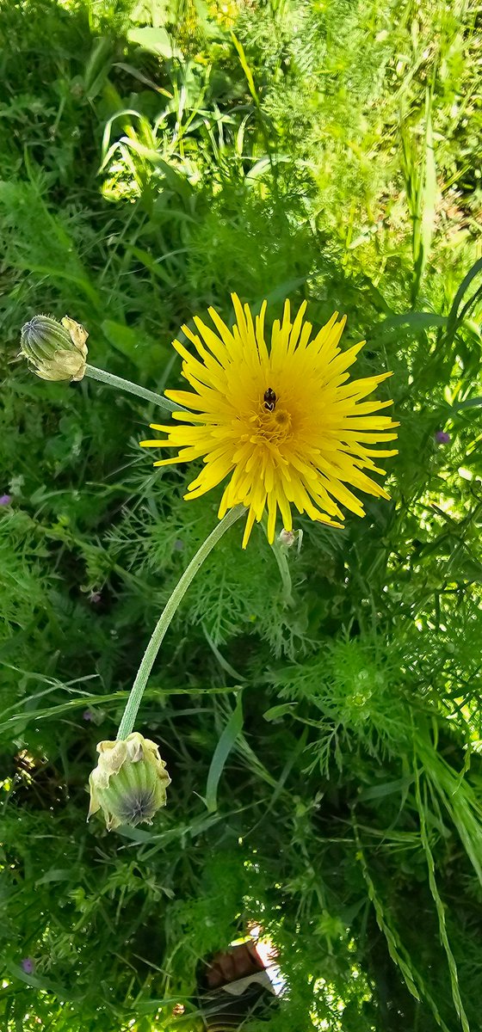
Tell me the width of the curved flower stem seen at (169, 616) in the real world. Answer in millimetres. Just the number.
2
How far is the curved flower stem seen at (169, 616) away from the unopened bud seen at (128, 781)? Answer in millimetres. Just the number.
35
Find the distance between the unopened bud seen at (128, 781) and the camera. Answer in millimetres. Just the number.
185
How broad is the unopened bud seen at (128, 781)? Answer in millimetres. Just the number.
15
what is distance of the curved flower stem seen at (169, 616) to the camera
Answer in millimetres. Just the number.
178
